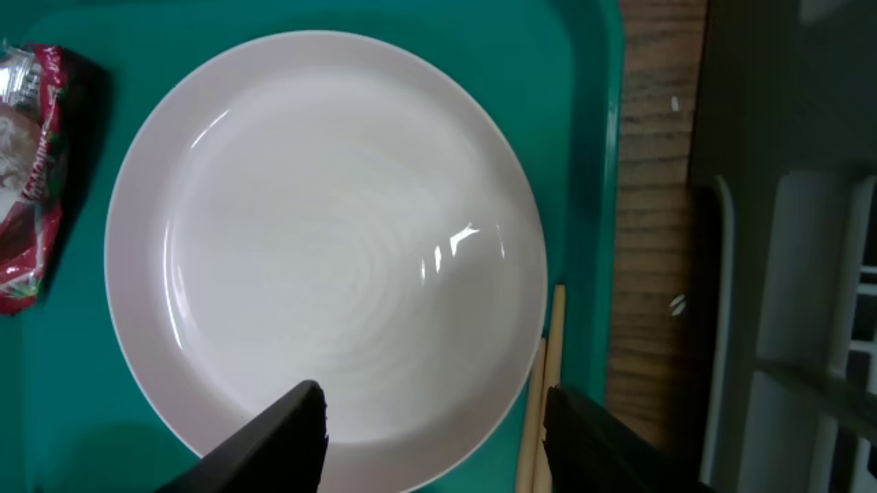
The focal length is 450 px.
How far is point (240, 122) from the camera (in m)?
0.192
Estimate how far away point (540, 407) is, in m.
0.178
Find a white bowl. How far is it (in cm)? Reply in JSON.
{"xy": [324, 254], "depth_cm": 19.2}
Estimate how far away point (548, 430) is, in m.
0.094
